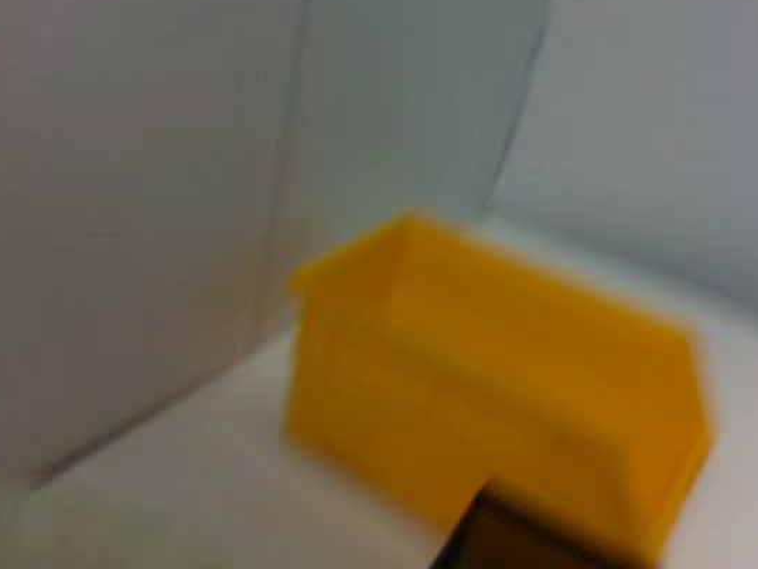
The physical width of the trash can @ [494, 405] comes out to 0.237 m.
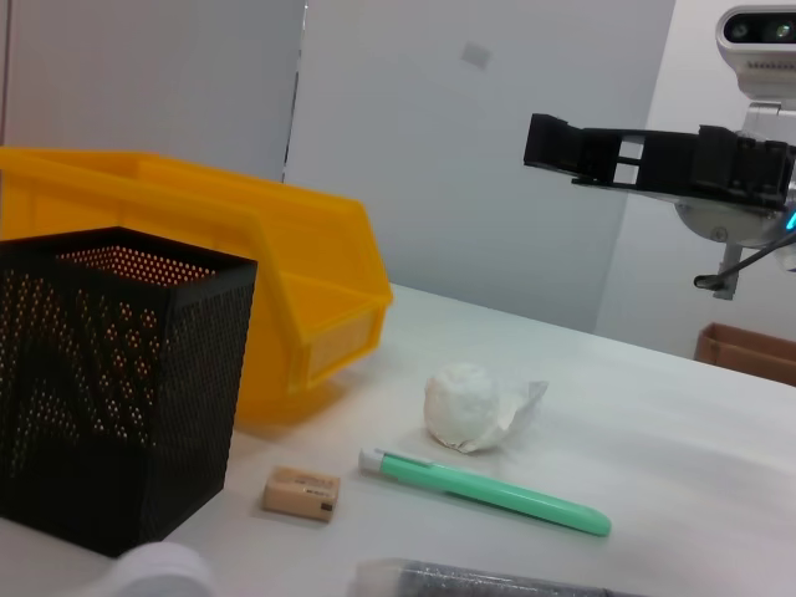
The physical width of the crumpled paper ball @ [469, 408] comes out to 0.056 m.
